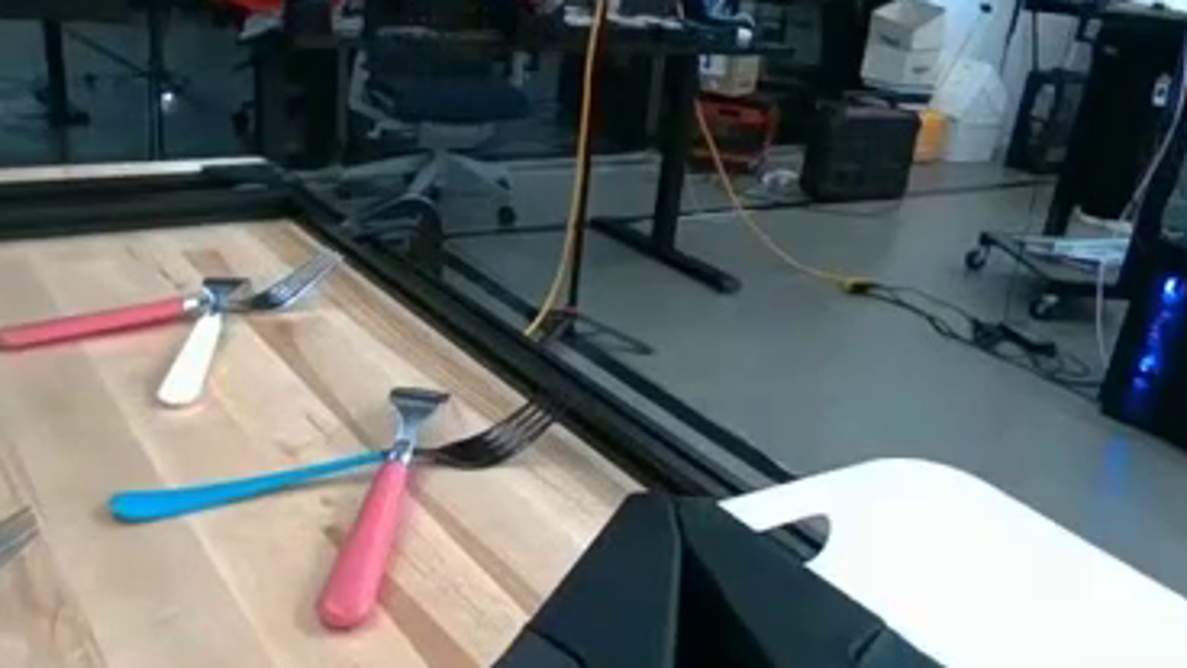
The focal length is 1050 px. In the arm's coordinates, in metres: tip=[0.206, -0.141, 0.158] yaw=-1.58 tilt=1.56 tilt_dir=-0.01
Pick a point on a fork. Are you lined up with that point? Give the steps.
Fork: at (495, 446)
Spot straight below the gripper: below the picture
Gap right in the picture: about -0.035 m
Gap up in the picture: about 0.340 m
Picture right, in the arm's axes = (cos(yaw), sin(yaw)) = (cos(-1.58), sin(-1.58)) = (-0.009, -1.000)
Picture up, in the arm's axes = (-sin(yaw), cos(yaw)) = (1.000, -0.009)
Move = gap right * picture right + gap up * picture up = -0.035 * (-0.009, -1.000) + 0.340 * (1.000, -0.009) = (0.340, 0.032) m
Goal = tip + move = (0.206, -0.141) + (0.340, 0.032) = (0.546, -0.109) m
Distance to move = sqrt(0.340^2 + 0.032^2) = 0.342 m
Lined up (within 0.02 m)? 0.342 >= 0.02, so no
